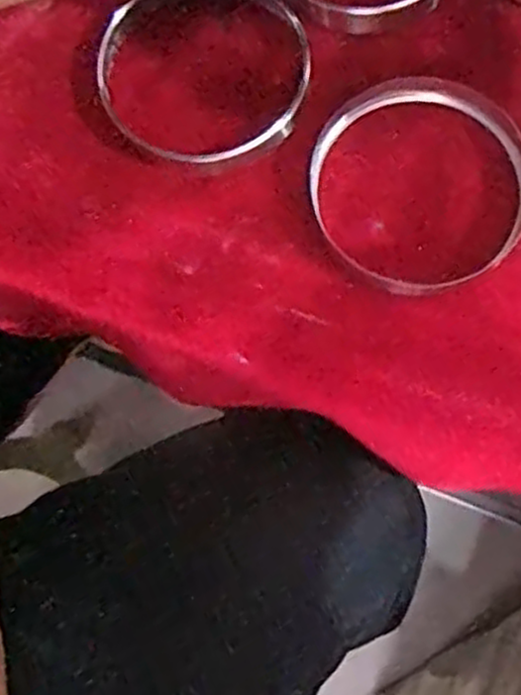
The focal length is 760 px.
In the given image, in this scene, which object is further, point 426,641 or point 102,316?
point 426,641

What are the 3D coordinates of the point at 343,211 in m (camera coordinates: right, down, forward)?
(0.027, -0.045, 0.248)

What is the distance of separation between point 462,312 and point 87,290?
121 millimetres

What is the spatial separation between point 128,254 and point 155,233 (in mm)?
11

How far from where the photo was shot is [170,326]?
0.246m

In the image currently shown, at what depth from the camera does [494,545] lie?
89.5 cm

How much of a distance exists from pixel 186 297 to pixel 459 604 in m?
0.763

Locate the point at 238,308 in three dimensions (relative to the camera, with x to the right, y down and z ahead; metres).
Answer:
(-0.007, -0.013, 0.245)

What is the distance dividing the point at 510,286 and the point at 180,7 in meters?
0.153

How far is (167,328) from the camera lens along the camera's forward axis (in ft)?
0.808

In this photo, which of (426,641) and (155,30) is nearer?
(155,30)

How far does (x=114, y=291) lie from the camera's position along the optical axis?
25.0 centimetres

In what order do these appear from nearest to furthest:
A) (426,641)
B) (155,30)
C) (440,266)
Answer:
(440,266) → (155,30) → (426,641)

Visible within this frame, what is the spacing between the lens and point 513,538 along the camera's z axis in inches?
34.90

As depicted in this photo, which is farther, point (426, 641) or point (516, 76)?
point (426, 641)

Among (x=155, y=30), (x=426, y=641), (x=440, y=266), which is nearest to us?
(x=440, y=266)

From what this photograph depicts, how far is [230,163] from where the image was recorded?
25.3cm

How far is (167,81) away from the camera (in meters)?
0.263

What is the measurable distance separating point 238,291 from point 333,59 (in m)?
0.089

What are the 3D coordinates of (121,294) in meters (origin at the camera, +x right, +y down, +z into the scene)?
(-0.045, -0.018, 0.250)

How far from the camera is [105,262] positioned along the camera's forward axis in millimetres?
252

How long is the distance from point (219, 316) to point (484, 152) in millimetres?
105

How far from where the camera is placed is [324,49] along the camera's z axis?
0.846 ft
